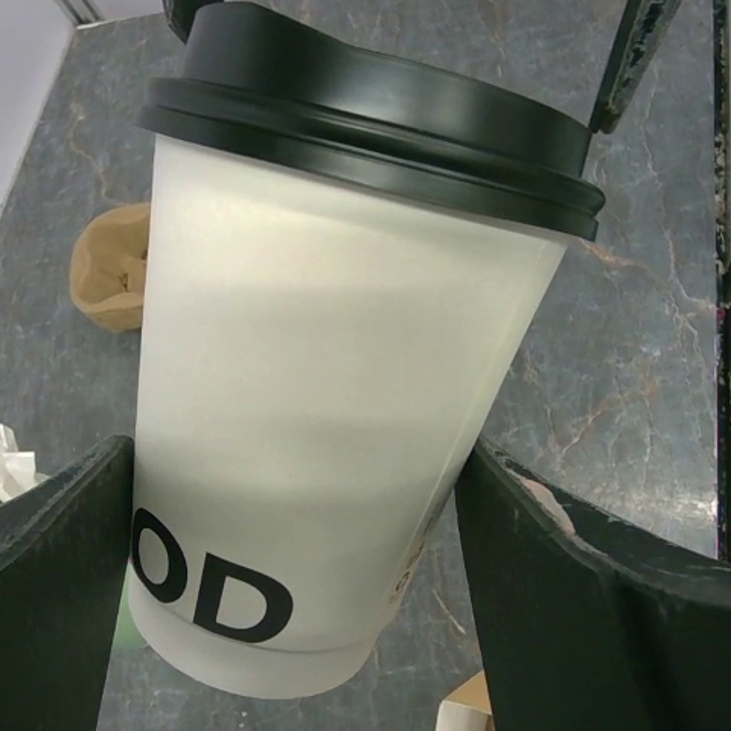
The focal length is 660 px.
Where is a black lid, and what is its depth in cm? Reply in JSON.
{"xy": [354, 114], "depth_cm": 8.8}
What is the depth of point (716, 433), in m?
0.433
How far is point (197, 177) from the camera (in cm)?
9.8
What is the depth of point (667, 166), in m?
0.510
